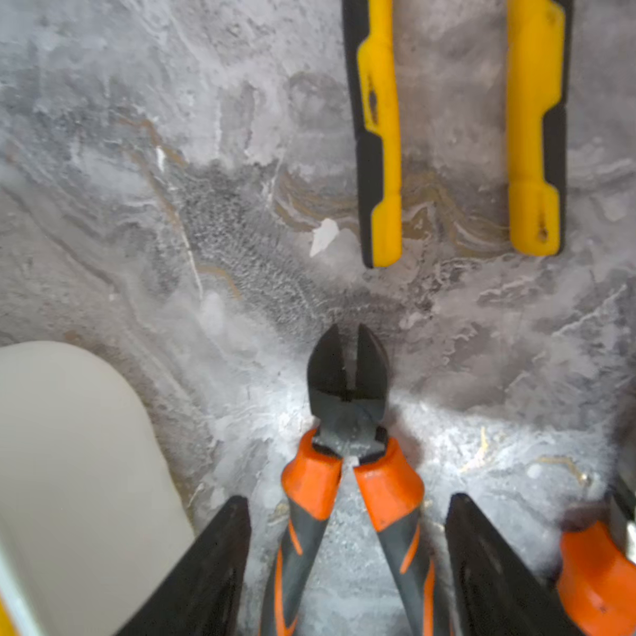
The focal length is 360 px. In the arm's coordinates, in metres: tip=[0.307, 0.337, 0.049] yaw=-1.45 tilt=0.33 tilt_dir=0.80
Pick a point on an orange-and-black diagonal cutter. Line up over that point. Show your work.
Orange-and-black diagonal cutter: pixel (349, 433)
Going straight down, the gripper lands at: (366, 475)
Error right in the image ≈ -0.007 m
Error up in the image ≈ 0.011 m
Image right, in the arm's axes = (cos(yaw), sin(yaw)) = (cos(-1.45), sin(-1.45)) = (0.121, -0.993)
Image up, in the arm's axes = (-sin(yaw), cos(yaw)) = (0.993, 0.121)
Move = error right × image right + error up × image up = -0.007 × (0.121, -0.993) + 0.011 × (0.993, 0.121) = (0.010, 0.008) m
New position = tip + move = (0.307, 0.337) + (0.010, 0.008) = (0.317, 0.345) m
Distance to move = √(0.010² + 0.008²) = 0.013 m
Lined up before the move (within 0.02 m)? 0.013 < 0.02, so yes
